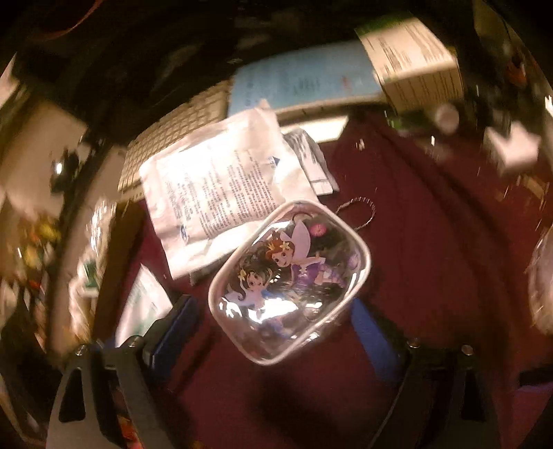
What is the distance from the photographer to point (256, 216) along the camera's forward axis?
161 mm

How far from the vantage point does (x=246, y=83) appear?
209 mm

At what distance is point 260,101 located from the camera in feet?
0.646

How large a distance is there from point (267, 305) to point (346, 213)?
86 mm

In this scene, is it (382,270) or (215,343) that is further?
(215,343)

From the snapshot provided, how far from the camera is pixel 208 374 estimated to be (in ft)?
0.478

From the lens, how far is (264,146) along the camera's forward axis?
6.27 inches

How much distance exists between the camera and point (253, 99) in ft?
0.660

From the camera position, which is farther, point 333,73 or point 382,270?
point 333,73

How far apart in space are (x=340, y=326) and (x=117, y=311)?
0.306 m

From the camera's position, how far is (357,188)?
0.497ft

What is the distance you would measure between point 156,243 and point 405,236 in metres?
0.267

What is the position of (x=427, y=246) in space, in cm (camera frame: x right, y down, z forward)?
(10.1, 0.6, 11.3)

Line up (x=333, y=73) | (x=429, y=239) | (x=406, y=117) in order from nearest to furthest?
(x=429, y=239) < (x=406, y=117) < (x=333, y=73)

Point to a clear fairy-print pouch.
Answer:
[290, 280]

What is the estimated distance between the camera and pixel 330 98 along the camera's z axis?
0.540 ft

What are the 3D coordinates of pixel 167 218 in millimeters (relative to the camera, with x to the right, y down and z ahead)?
(-95, -17, 174)
